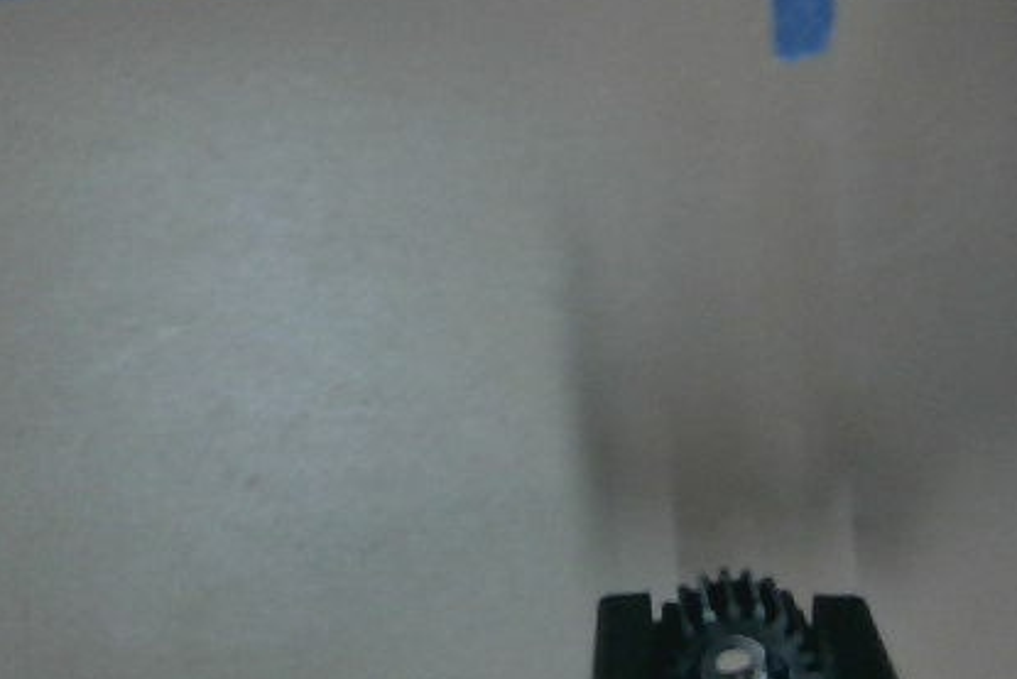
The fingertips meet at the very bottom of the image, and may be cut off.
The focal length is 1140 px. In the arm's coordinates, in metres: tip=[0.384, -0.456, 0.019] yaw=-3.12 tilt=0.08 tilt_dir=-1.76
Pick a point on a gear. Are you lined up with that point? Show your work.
Gear: at (736, 667)
Spot straight below the gripper: (731, 670)
Gap right in the image ≈ 0.000 m
Gap up in the image ≈ 0.006 m
Image right, in the arm's axes = (cos(yaw), sin(yaw)) = (cos(-3.12), sin(-3.12)) = (-1.000, -0.022)
Image up, in the arm's axes = (-sin(yaw), cos(yaw)) = (0.022, -1.000)
Move = gap right × image right + gap up × image up = 0.000 × (-1.000, -0.022) + 0.006 × (0.022, -1.000) = (0.000, -0.006) m
Target = tip + move = (0.384, -0.456) + (0.000, -0.006) = (0.384, -0.462) m
Distance to move = √(0.000² + (-0.006)²) = 0.006 m
Lined up (within 0.02 m)? 0.006 < 0.02, so yes
